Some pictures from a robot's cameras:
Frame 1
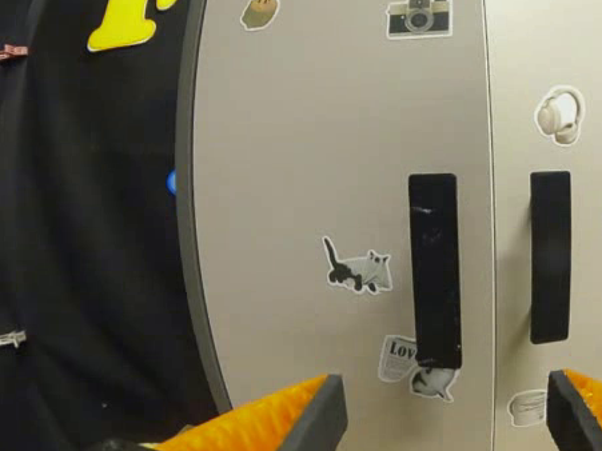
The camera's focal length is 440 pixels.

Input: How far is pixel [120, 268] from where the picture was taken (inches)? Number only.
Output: 35.4
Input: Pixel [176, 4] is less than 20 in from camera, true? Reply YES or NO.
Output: NO.
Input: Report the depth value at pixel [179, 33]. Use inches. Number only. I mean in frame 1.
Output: 32.5
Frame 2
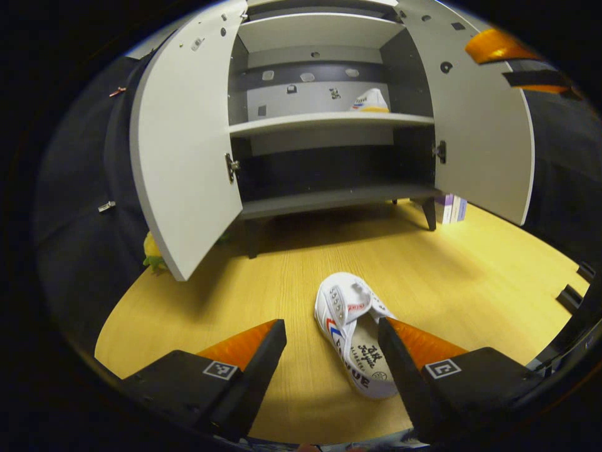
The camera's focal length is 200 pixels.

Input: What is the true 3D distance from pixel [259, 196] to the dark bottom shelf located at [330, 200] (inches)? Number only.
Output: 8.0
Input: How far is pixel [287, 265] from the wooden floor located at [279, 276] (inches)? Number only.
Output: 1.5
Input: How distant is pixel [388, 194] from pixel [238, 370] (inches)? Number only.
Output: 17.4
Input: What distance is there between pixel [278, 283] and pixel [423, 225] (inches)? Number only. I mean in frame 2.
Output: 17.1
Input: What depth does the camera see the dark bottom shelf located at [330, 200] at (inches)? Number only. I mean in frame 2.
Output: 16.4
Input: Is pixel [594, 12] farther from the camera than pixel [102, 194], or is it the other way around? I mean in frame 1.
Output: pixel [102, 194]
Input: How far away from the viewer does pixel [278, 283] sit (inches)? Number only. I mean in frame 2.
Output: 14.6
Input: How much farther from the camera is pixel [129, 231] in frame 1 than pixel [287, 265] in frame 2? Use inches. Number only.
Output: 18.3
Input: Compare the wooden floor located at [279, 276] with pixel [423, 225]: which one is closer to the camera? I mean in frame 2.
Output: wooden floor located at [279, 276]
